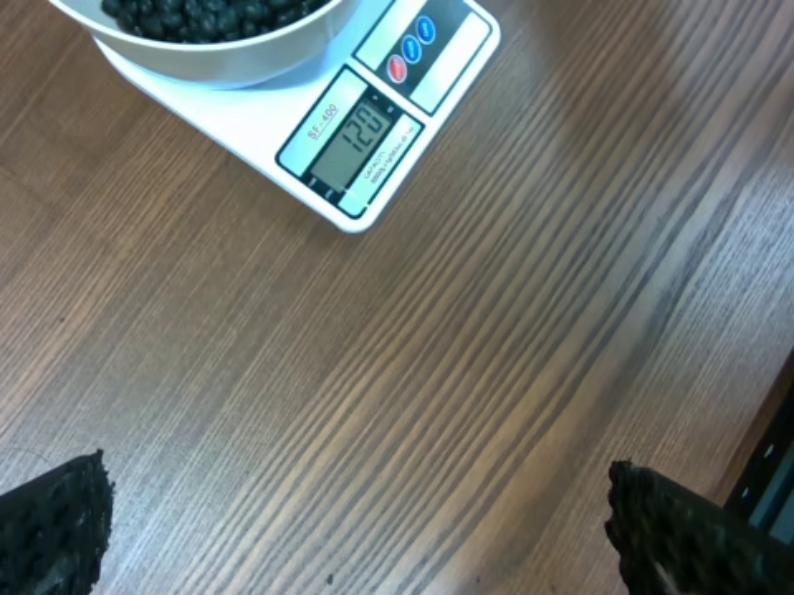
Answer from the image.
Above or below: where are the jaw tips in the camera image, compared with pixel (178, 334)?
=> below
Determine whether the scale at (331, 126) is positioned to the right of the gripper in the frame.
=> no
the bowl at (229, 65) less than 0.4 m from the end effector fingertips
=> yes
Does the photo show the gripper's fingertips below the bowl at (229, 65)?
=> yes
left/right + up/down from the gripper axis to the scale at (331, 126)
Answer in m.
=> 0.02 to the left, then 0.03 up
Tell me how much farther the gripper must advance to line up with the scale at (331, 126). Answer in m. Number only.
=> 0.23
